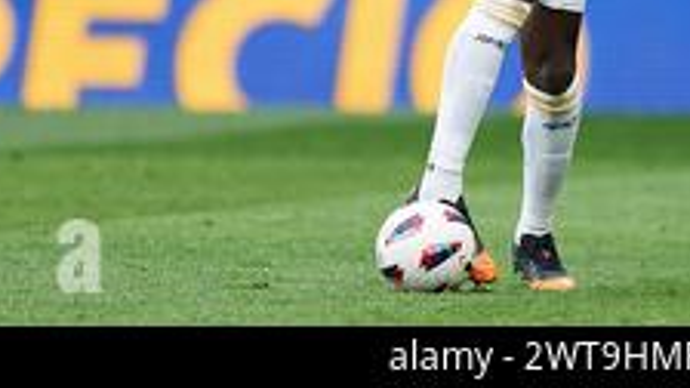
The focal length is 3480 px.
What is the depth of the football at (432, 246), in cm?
1094.5
